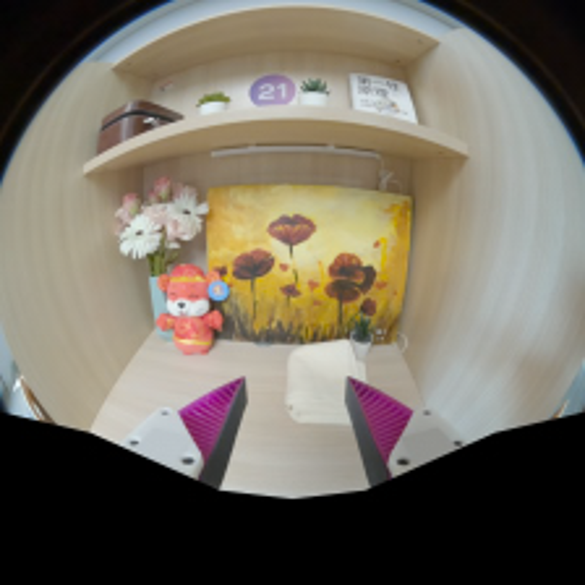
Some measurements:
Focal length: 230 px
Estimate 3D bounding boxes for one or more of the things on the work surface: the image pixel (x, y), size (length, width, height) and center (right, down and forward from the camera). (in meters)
1. white cloth: [317, 374], [0.170, 0.163, 0.063], [0.077, 0.184, 0.435] m

